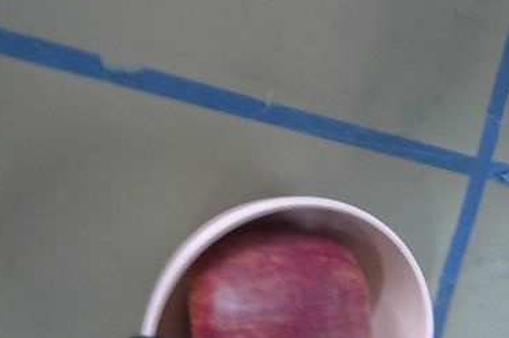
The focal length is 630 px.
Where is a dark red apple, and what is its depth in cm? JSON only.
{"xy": [278, 303], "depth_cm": 23.0}
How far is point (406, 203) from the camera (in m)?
0.313
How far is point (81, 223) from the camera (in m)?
0.264
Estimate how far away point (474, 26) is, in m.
0.306
